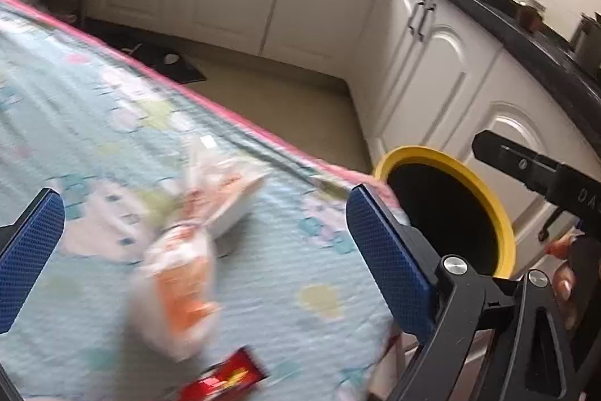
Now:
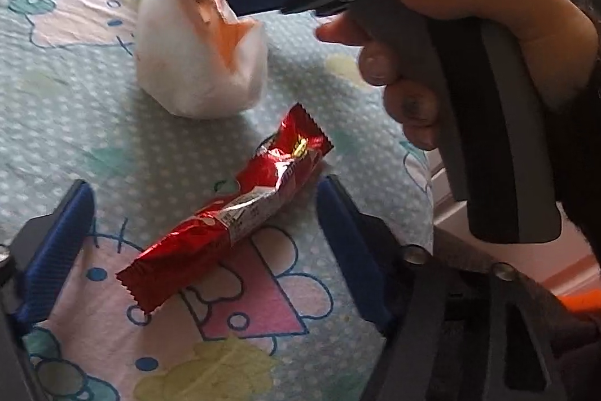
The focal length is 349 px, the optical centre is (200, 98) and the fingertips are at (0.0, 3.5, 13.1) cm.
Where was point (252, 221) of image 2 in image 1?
out of view
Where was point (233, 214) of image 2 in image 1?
out of view
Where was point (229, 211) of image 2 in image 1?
out of view
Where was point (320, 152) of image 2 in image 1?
[252, 381]
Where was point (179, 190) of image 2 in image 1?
[141, 387]
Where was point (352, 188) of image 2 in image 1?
out of view
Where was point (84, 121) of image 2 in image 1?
[87, 325]
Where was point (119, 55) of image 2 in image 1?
[124, 273]
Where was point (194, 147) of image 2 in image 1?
[159, 361]
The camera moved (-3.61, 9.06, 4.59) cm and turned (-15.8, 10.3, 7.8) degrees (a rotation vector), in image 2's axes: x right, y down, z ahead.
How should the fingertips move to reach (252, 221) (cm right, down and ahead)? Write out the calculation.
Match in image 1: out of view, so can't triangulate
Depth: about 11.9 cm
Right of the camera: about 1.9 cm
Down from the camera: about 4.4 cm
Offset = (right, down, depth) - fingertips = (1.9, 4.4, 11.9) - (0.0, 3.5, 13.1) = (1.9, 0.9, -1.2) cm
If I closed now, would that point be between the fingertips? yes
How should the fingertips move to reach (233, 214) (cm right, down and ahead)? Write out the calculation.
Match in image 1: out of view, so can't triangulate
Depth: about 11.1 cm
Right of the camera: about 1.1 cm
Down from the camera: about 3.9 cm
Offset = (right, down, depth) - fingertips = (1.1, 3.9, 11.1) - (0.0, 3.5, 13.1) = (1.1, 0.4, -2.0) cm
If I closed now, would that point be between the fingertips? yes
